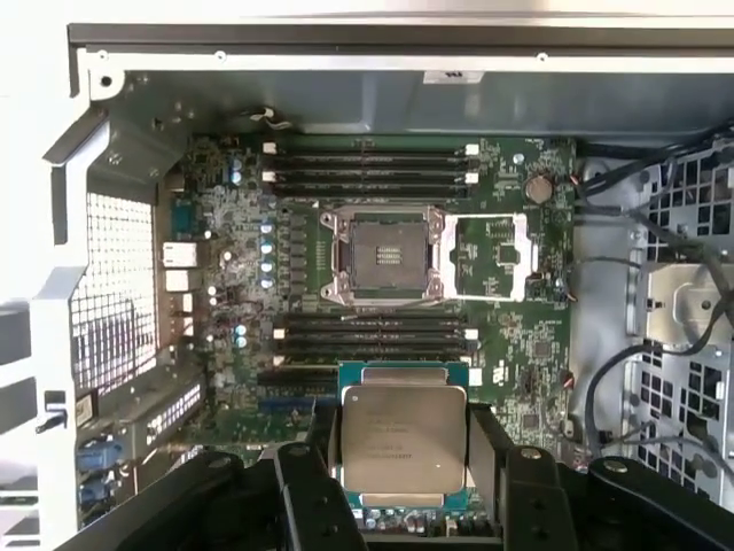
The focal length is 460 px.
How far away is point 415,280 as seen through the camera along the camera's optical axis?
348 mm

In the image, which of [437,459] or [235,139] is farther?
[235,139]

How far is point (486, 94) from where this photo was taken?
0.841 ft

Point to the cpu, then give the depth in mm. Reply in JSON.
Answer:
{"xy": [404, 441], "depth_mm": 157}

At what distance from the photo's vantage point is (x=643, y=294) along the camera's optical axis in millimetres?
279

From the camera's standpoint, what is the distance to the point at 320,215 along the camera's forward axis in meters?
0.346

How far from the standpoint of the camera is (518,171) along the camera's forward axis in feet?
1.139

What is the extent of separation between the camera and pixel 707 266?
0.884 feet

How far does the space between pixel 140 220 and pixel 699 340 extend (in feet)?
1.163

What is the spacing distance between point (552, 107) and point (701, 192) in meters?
0.122

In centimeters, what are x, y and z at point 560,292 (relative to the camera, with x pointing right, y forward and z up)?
(15.0, 35.4, -0.9)

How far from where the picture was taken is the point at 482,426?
138 mm

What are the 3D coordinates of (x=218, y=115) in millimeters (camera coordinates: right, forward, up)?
(-98, 294, 108)

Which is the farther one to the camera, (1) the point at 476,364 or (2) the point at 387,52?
(1) the point at 476,364

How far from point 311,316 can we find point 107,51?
21.1cm

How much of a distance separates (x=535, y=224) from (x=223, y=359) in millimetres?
265

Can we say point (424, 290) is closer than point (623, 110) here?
No

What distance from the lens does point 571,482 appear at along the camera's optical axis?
11.0cm
